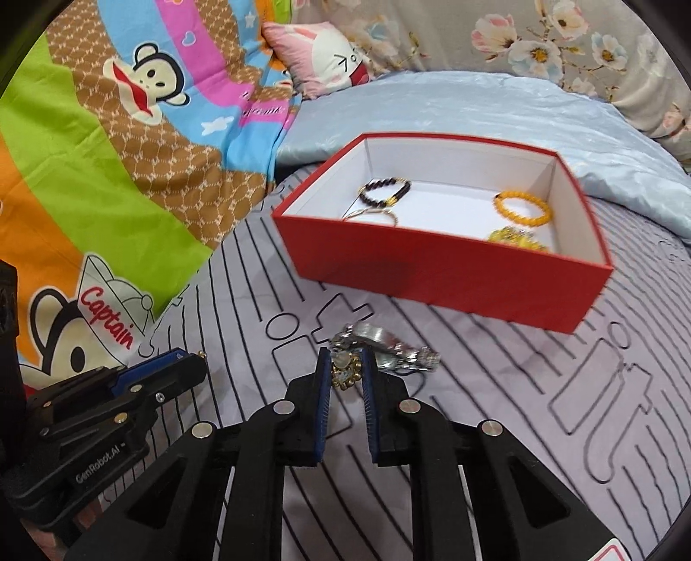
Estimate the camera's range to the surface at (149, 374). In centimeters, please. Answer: 10.8cm
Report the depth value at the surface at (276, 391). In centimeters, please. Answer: 16.5cm
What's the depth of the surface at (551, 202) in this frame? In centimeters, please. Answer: 21.4cm
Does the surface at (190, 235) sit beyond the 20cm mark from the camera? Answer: yes
